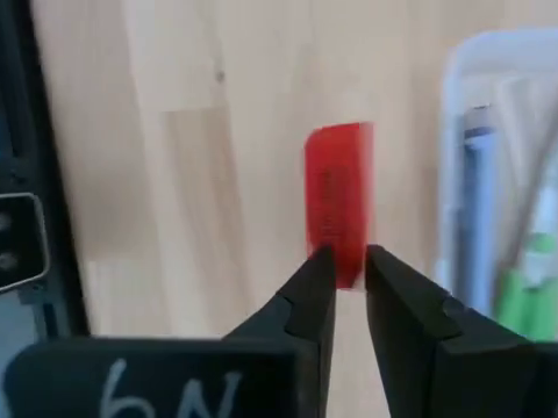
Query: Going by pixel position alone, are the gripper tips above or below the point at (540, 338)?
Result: The gripper tips appear above the point at (540, 338) in the photo.
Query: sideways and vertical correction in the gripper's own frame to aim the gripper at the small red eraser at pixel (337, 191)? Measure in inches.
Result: You'd move 0.1 in left and 0.9 in up.
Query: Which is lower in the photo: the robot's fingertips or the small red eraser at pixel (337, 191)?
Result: The robot's fingertips are lower in the photo.
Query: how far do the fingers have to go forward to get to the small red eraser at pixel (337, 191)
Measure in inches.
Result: 0.3 in along the approach axis.
